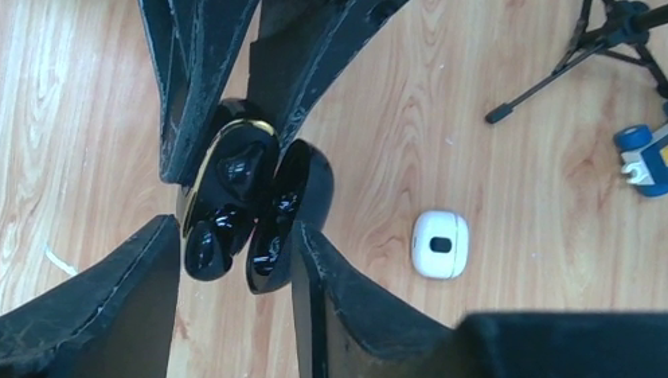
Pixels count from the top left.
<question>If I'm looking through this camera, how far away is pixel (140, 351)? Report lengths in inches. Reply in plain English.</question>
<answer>In camera coordinates, pixel (140, 351) has a depth of 4.1 inches.</answer>
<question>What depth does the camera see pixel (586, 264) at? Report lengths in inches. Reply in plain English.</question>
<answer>Along the camera's viewing axis, pixel (586, 264) is 21.7 inches out.</answer>
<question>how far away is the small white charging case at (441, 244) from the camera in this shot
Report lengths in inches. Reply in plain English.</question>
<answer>The camera is separated from the small white charging case at (441, 244) by 18.8 inches.</answer>
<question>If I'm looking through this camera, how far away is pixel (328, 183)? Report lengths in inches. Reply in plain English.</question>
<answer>Pixel (328, 183) has a depth from the camera of 6.8 inches.</answer>
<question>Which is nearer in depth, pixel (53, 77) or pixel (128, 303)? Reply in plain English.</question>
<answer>Depth-wise, of pixel (53, 77) and pixel (128, 303), the nearer is pixel (128, 303).</answer>
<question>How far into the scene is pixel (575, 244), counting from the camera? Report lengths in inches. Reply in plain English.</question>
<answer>The estimated depth of pixel (575, 244) from the camera is 21.6 inches.</answer>
